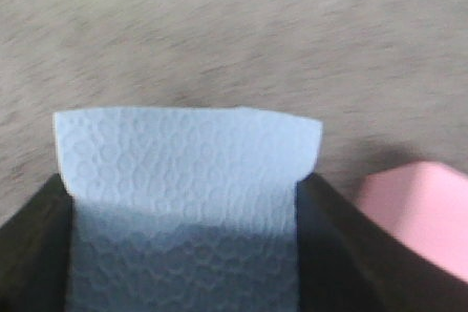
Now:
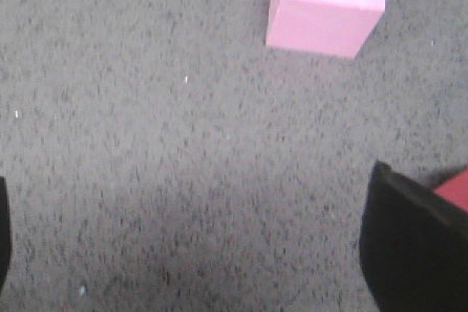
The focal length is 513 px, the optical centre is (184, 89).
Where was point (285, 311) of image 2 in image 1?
out of view
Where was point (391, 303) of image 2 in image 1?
on the gripper
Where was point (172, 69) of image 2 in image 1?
hidden
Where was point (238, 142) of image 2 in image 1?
out of view
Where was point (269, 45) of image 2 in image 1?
hidden
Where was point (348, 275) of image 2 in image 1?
out of view
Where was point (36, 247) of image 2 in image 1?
out of view
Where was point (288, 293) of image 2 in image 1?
out of view
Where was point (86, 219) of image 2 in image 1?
out of view
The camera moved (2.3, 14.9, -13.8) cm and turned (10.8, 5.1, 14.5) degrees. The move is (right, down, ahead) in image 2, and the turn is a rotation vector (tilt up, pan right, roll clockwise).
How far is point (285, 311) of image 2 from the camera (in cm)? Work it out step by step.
Match in image 1: out of view, so can't triangulate
Depth ≈ 28.7 cm
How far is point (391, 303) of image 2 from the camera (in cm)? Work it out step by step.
Match in image 1: it moves with the camera, so can't triangulate
Depth ≈ 9.0 cm
